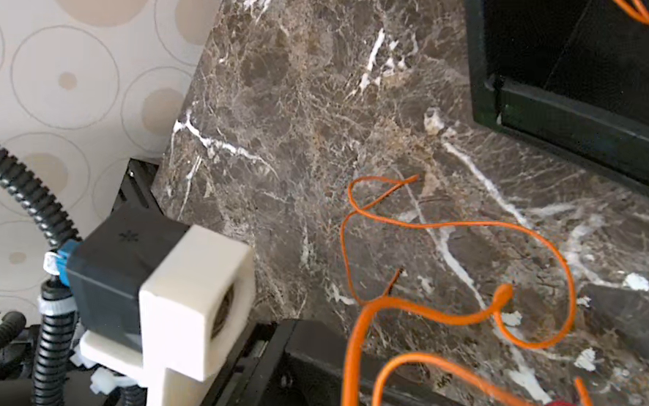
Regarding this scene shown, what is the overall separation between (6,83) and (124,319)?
47.5 cm

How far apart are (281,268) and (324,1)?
19.7 cm

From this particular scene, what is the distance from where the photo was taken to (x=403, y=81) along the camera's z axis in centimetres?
32.9

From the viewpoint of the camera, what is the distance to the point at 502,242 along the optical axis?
0.867ft

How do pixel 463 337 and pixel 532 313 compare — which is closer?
pixel 532 313

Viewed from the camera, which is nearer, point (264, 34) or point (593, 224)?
point (593, 224)

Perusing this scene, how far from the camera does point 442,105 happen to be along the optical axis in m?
0.304

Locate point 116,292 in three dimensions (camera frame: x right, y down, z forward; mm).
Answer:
(-54, 22, 125)

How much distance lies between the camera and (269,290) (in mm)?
393

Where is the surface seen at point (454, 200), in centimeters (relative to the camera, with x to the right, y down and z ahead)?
(7.5, 0.0, 28.9)

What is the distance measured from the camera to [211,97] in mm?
498

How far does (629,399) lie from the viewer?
0.693 feet

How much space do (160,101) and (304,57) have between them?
0.262m

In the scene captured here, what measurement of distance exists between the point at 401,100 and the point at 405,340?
144 millimetres

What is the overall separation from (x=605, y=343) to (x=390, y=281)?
0.124m

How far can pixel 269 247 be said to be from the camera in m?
0.400

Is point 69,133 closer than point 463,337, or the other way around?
point 463,337

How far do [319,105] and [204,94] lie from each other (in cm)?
17.5

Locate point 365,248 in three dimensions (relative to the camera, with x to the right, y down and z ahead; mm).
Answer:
(27, 30, 329)

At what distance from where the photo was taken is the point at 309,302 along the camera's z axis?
35.9 cm

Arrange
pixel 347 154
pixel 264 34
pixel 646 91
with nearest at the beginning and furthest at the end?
pixel 646 91 → pixel 347 154 → pixel 264 34

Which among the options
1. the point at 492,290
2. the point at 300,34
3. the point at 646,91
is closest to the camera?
the point at 646,91

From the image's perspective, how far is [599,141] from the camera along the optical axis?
203 millimetres
